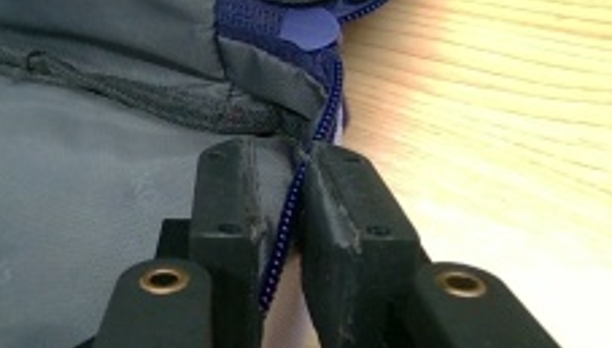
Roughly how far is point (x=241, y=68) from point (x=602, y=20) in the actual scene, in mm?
Approximately 111mm.

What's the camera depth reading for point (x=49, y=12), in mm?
Approximately 156mm.

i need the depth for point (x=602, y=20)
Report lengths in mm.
Approximately 181mm.

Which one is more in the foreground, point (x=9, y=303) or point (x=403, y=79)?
Point (x=9, y=303).

